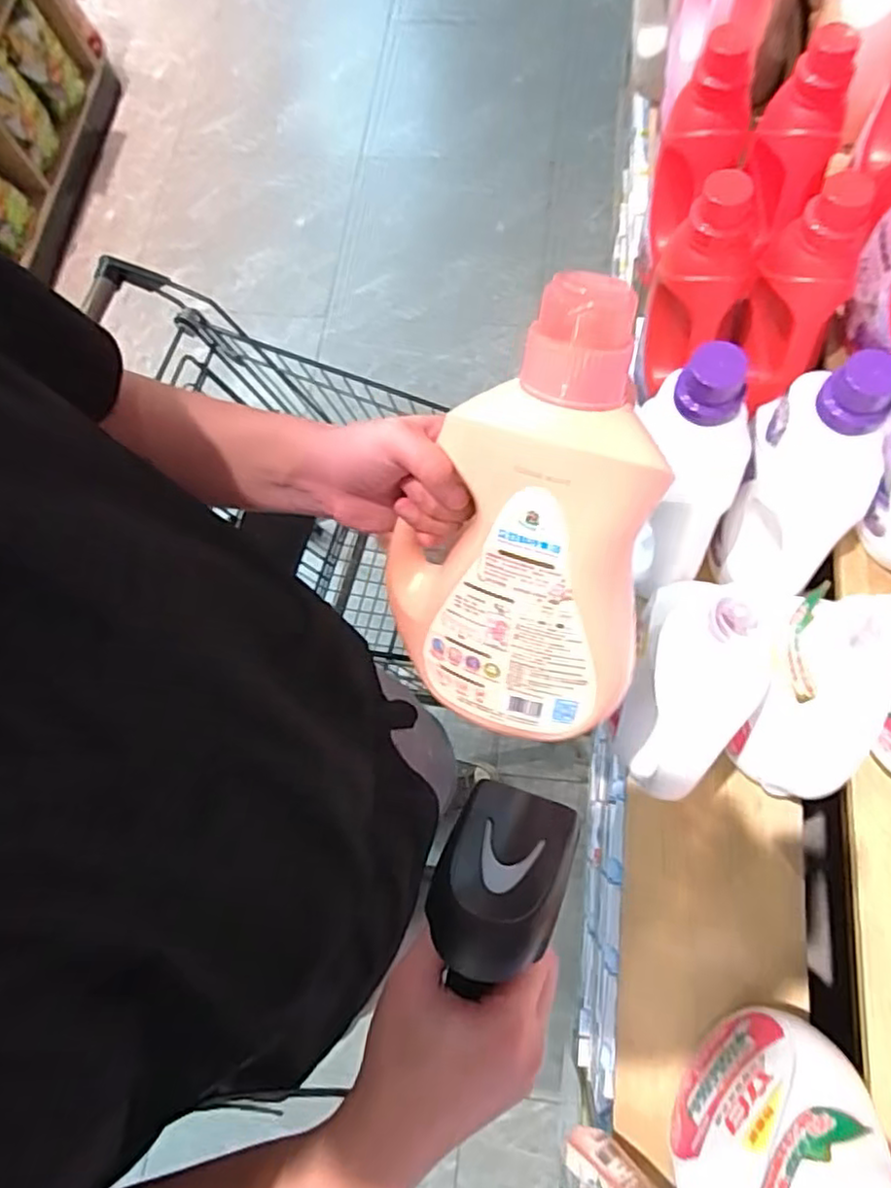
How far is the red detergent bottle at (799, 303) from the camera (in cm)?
76.2
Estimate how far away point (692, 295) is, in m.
0.73
